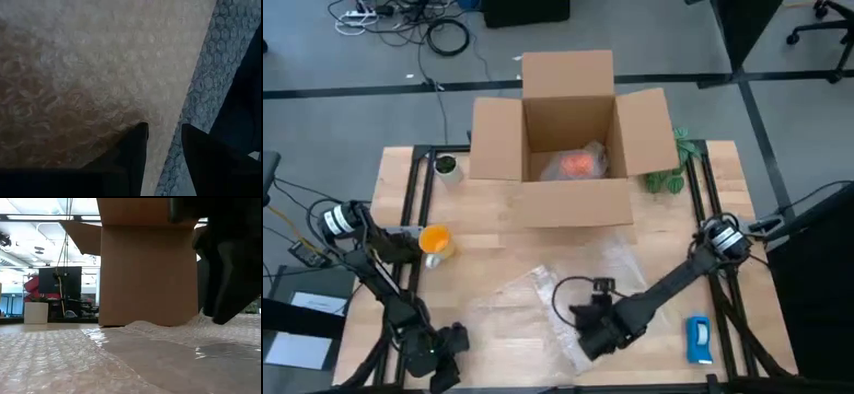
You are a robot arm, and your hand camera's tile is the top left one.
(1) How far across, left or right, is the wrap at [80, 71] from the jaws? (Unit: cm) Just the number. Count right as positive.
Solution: -3.9
